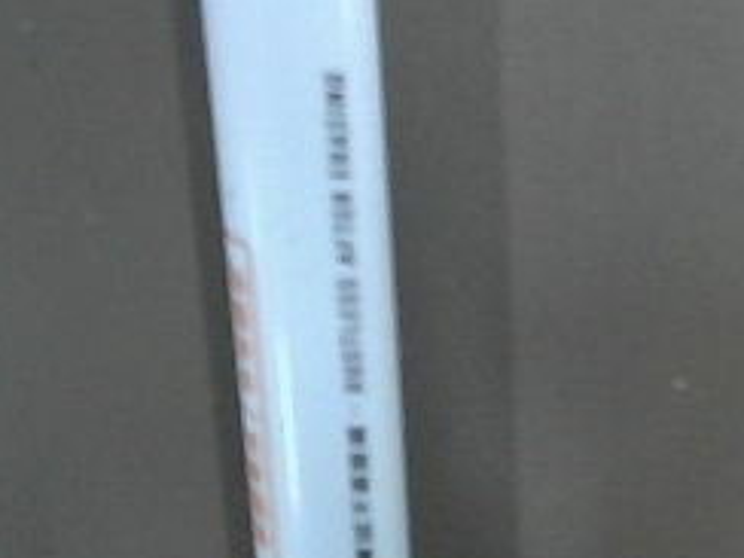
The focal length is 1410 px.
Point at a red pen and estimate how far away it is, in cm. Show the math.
Location: (291, 373)
Edge pixels: (242, 413), (400, 400)
Apparent size = √((400 − 242)² + (413 − 400)²) = 159 px
Real size ≈ 1.5 cm
Distance = focal length × real size / apparent size = 1410 × 1.5 / 159 = 13.3 cm
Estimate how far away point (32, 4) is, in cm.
13.5
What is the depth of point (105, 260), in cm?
14.2
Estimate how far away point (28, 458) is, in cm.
14.8
